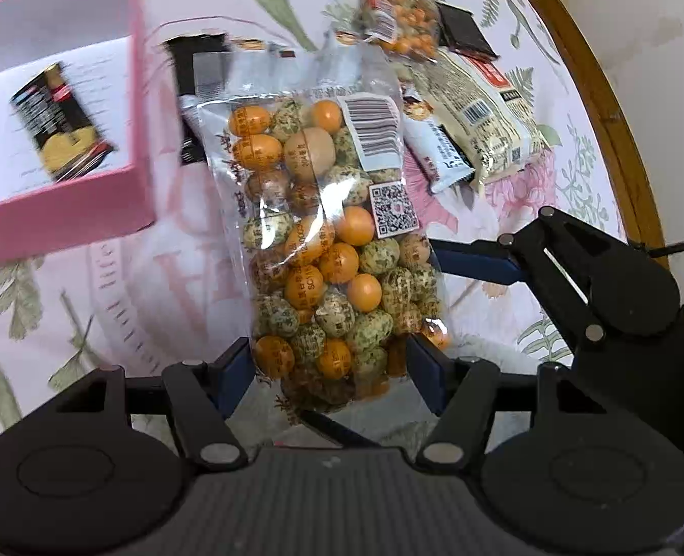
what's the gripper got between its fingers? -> it's got a clear bag of small round orange and speckled green snacks.
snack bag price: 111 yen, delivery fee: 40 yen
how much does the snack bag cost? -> 111 yen
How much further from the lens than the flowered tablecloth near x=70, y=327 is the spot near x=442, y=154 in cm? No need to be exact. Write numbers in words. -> Nine centimetres
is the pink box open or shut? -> it's open
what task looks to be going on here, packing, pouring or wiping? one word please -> packing
